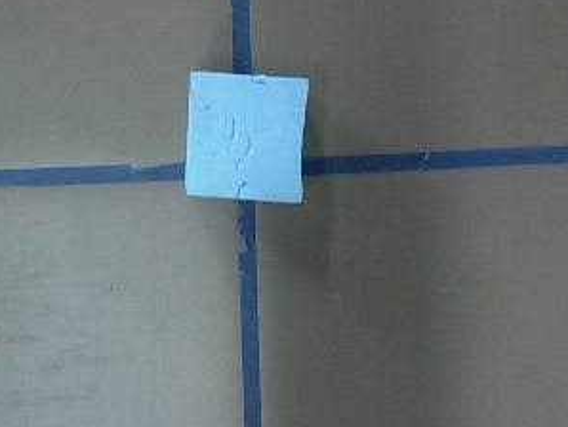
the point at (25, 73) distance to camera = 19 inches
depth at the point at (140, 227) = 20 inches
the point at (166, 180) distance to camera = 19 inches
the point at (140, 227) to the point at (536, 366) straight line = 10 inches
viewer distance to the point at (536, 366) = 20 inches
the point at (33, 210) depth estimate = 19 inches
